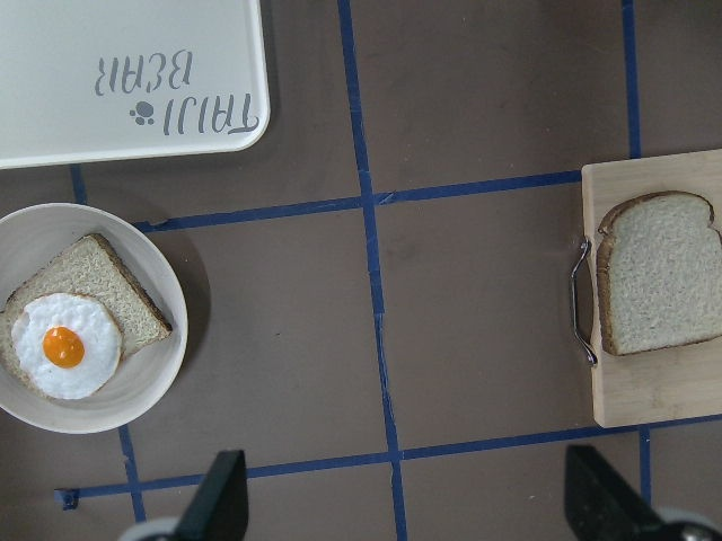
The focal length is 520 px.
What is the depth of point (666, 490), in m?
0.500
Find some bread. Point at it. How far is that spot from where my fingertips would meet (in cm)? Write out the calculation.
Where the fingertips would meet: pixel (401, 459), depth ≈ 16.0 cm
Bread: pixel (660, 248), depth ≈ 44.2 cm
Forward = object depth - fingertip depth = 44.2 - 16.0 = 28.2 cm
Right of the fingertips ≈ 23.9 cm
Down from the fingertips ≈ -7.6 cm
Distance = √(forward² + right² + down²) = √(28.2² + 23.9² + (-7.6)²) = 37.7 cm
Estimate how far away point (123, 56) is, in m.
0.431
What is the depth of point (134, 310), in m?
0.442
